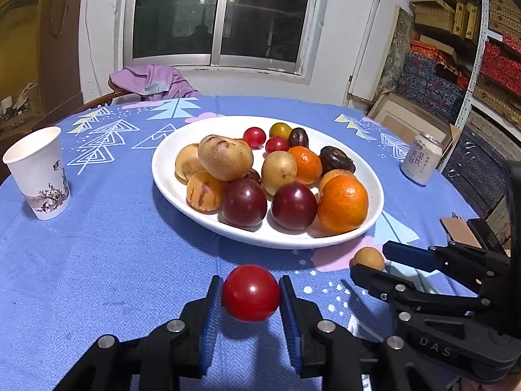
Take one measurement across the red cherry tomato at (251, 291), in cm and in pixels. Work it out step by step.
True size ≈ 2.9 cm
Edges: (251, 264), (251, 322)
Size in pixels = 322 − 264 = 58 px
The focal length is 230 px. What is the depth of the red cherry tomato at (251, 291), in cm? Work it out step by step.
Depth = focal length × true size ÷ size in pixels = 230 × 2.9 ÷ 58 = 11.5 cm
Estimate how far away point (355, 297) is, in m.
0.170
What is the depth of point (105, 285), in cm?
14.7
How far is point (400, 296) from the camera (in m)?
0.112
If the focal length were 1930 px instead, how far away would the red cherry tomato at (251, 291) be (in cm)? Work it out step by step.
Depth = focal length × true size ÷ size in pixels = 1930 × 2.9 ÷ 58 = 96.5 cm
